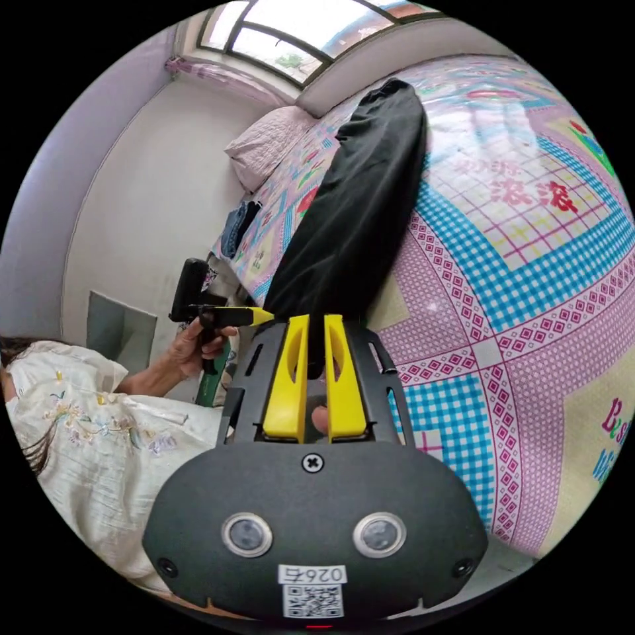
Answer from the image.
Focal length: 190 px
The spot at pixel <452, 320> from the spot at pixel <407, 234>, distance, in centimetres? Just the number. 11
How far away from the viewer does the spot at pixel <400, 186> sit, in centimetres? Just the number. 18
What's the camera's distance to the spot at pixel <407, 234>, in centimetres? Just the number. 19
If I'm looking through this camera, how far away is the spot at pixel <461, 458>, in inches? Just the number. 4
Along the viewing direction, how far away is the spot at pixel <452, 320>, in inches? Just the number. 5
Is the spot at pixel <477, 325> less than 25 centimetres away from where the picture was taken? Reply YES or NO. YES.
